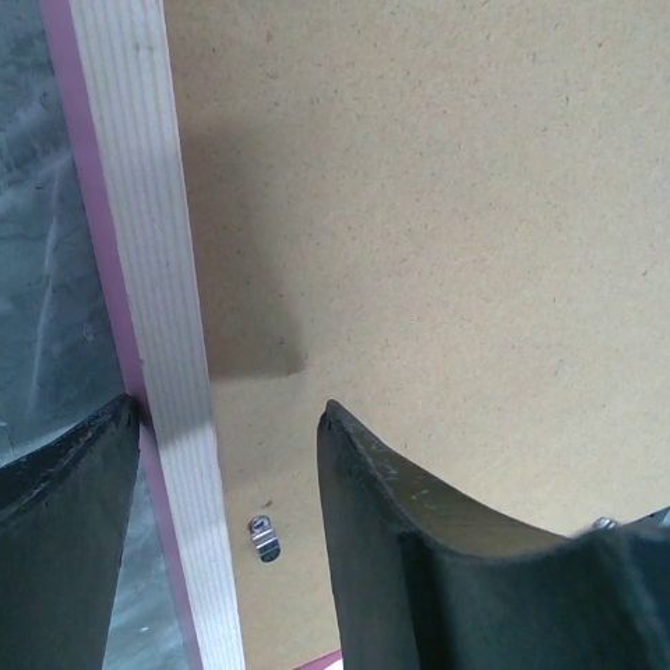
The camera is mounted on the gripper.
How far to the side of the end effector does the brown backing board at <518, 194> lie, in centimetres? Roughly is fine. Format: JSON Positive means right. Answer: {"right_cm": 8}
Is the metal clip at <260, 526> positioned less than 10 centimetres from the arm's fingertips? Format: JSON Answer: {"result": true}
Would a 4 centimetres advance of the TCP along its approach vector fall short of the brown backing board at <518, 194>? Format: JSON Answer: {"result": true}
